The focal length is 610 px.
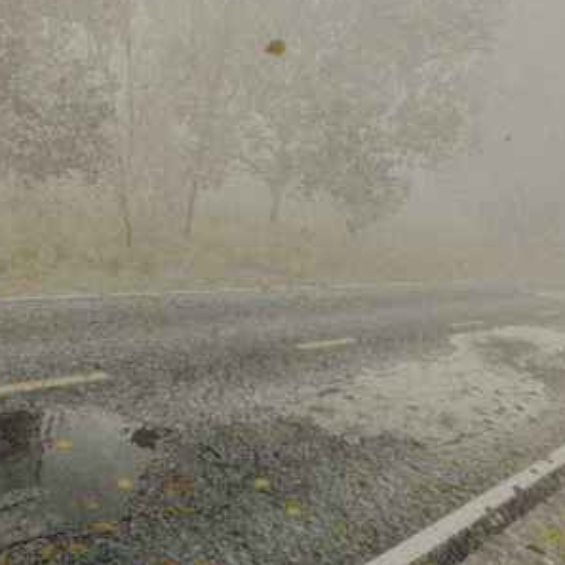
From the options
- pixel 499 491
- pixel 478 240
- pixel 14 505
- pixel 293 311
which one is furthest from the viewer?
pixel 478 240

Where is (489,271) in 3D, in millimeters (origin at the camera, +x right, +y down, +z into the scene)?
(8744, -271, 28272)

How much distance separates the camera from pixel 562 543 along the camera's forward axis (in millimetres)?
5373

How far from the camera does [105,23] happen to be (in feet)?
58.9

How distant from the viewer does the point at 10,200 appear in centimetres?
1849

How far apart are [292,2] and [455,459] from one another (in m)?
24.3

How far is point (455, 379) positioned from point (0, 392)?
6502 mm

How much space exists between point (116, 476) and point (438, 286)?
16135 millimetres

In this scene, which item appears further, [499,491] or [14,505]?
[499,491]

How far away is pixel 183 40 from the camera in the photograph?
24.2 metres

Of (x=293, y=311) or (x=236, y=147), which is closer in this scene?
(x=293, y=311)

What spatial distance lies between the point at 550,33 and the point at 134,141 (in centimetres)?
3154

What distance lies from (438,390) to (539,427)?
50.4 inches

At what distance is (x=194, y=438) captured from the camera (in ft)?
18.1

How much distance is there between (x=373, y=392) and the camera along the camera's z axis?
7.92 metres

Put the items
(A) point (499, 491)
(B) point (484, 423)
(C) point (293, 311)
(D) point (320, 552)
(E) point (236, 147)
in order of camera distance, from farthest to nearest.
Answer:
(E) point (236, 147) → (C) point (293, 311) → (B) point (484, 423) → (A) point (499, 491) → (D) point (320, 552)

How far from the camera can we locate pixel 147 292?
12135mm

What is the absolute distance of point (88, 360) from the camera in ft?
22.6

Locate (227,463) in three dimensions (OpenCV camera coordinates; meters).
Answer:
(-0.49, 1.61, 5.21)

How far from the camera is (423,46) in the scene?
23209 mm

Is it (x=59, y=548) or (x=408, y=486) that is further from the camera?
(x=408, y=486)
